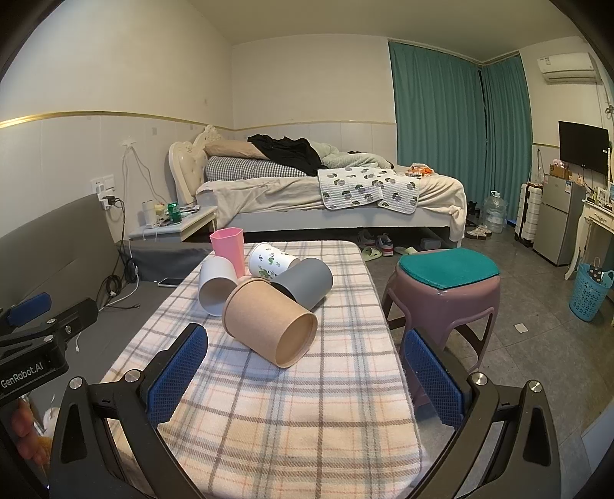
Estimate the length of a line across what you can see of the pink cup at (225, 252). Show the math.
True size ≈ 5.8 cm
Opposite edges: (215, 253), (244, 251)
Size in pixels = √((244 - 215)² + (253 - 251)²) = 29 px
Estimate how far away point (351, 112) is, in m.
2.504
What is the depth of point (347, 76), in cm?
230.0
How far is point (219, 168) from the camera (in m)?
1.638
